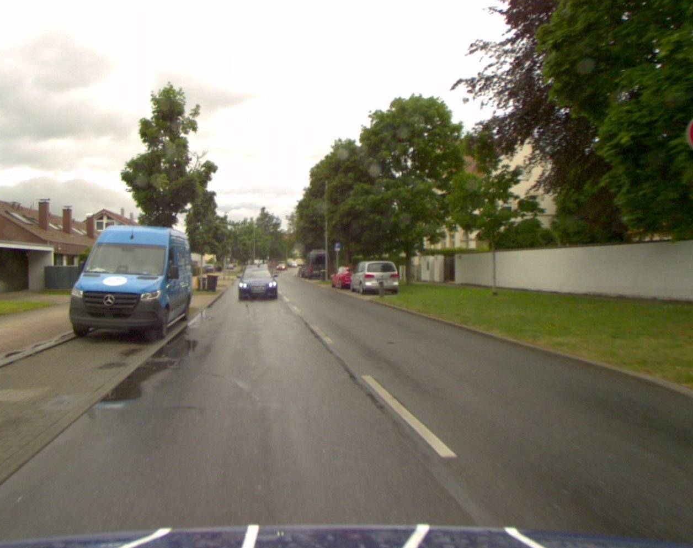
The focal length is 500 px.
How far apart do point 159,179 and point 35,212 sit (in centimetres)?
2964

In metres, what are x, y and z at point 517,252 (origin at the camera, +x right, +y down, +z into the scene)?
(8.41, -1.13, 28.01)

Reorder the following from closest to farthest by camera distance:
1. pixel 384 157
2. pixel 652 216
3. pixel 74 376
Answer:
pixel 74 376 → pixel 652 216 → pixel 384 157

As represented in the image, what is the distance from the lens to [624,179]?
10.9 metres

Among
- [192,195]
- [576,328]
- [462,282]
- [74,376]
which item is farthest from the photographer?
[462,282]

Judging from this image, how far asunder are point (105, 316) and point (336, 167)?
22.1m

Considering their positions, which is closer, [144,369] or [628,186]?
[144,369]

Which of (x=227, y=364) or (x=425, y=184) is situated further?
(x=425, y=184)

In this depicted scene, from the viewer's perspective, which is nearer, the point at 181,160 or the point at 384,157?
the point at 181,160

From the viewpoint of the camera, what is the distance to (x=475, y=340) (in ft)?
37.3

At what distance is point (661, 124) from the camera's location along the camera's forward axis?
9240mm

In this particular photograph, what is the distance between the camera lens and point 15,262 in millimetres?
22217

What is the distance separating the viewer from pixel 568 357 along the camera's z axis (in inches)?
356

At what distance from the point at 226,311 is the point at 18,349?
9.50m

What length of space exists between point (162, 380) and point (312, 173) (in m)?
45.5

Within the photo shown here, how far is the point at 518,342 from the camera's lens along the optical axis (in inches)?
414

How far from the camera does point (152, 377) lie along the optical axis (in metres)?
7.39

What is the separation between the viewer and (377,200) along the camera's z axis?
27.8 m

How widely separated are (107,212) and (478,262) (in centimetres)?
4716

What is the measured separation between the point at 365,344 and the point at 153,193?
9511 millimetres

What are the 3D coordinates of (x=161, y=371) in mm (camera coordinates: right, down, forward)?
(-3102, 1613, 7885)

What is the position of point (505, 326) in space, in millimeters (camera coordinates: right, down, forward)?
(3558, 1229, 12778)

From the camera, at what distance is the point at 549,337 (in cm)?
1097
